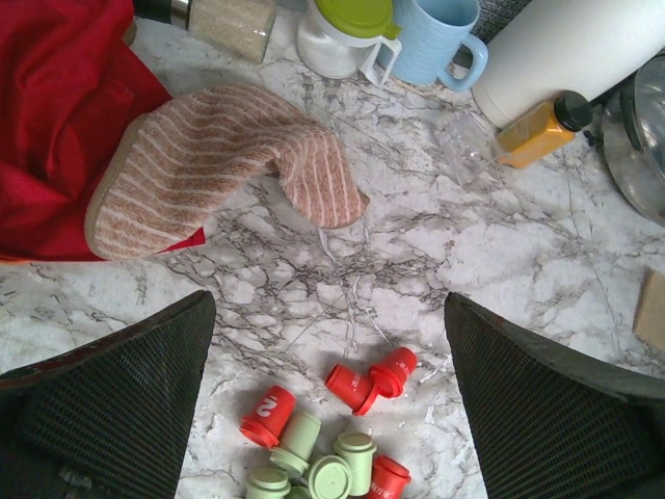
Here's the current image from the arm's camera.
Q1. If someone accidentally deleted half the image and the part of the red cloth near (75, 85) survived, which half went, left or right?
A1. Right.

Q2. In standard pixel coordinates, does the blue mug have a larger x-coordinate than the spice jar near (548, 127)?
A2. No.

Q3. Seen from the camera, to align the gripper with the spice jar, should I move the spice jar right or left?
A3. Left.

Q4. The blue mug would vanish from the frame earliest under a pan in which direction, left or right?
A4. Left.

